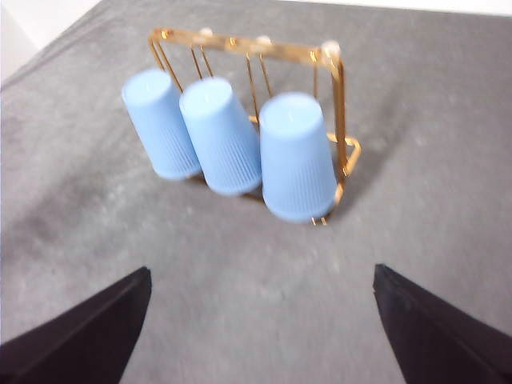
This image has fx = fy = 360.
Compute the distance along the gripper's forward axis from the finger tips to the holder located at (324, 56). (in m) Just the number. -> 0.235
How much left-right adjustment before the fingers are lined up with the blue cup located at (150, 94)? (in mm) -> 120 to the left
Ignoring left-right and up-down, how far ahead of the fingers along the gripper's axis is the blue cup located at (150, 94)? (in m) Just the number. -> 0.294
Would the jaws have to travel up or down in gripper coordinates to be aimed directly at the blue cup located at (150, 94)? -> up
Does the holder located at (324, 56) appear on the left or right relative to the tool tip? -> right
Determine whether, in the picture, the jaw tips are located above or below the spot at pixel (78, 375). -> above
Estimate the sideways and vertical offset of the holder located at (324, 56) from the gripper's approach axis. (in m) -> 0.054 to the right, 0.067 up
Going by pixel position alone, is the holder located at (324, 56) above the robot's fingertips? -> yes
